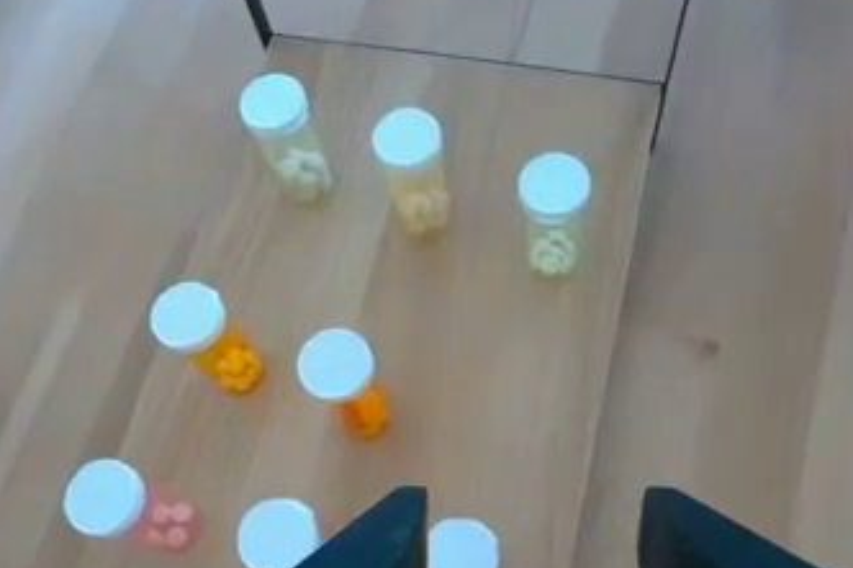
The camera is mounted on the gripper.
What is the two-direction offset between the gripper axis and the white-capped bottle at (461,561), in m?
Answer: 0.008 m to the left / 0.088 m down
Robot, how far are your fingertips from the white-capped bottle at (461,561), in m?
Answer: 0.164 m
